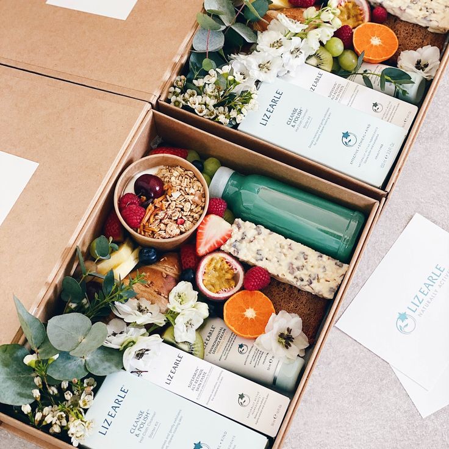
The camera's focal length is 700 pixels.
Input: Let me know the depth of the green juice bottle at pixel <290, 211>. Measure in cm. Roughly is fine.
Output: 70cm.
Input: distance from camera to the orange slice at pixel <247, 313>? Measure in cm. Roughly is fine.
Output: 68cm.
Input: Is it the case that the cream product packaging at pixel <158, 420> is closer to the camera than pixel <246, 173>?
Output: Yep.
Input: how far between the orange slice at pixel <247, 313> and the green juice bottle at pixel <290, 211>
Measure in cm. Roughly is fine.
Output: 11cm.
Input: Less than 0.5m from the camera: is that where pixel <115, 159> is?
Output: Nope.
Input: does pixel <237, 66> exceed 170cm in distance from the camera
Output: Nope.
